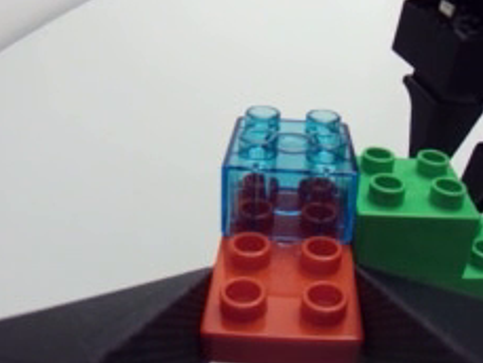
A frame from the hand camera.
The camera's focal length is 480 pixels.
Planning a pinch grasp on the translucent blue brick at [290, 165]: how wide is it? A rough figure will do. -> about 3 cm
